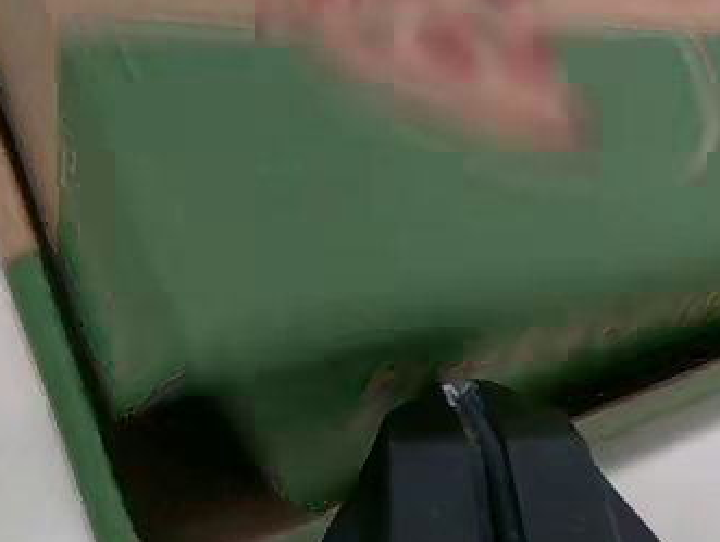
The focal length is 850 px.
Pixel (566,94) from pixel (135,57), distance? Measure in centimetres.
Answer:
Roughly 5.5 centimetres.
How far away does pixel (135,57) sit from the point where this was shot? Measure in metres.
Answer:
The camera is 0.094 metres from pixel (135,57).
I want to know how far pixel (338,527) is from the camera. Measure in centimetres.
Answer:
Its depth is about 7.1 centimetres.
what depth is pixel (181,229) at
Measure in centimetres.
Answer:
I'd say 8.0 centimetres.
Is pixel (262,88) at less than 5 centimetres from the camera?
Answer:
no
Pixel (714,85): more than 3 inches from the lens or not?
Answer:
yes
